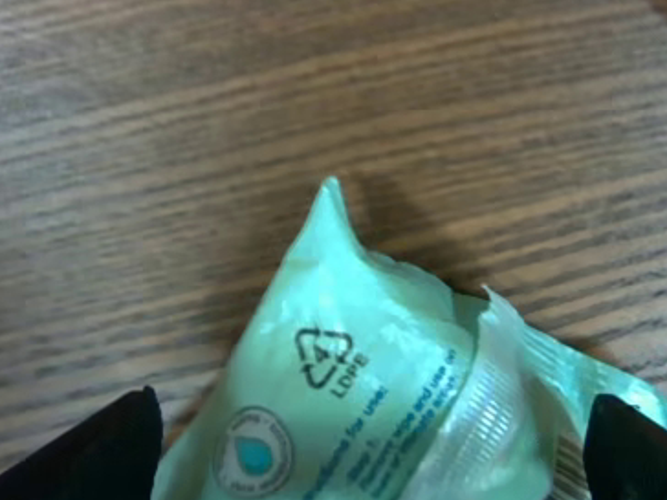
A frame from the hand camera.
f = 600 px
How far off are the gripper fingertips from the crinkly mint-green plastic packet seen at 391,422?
1 centimeter
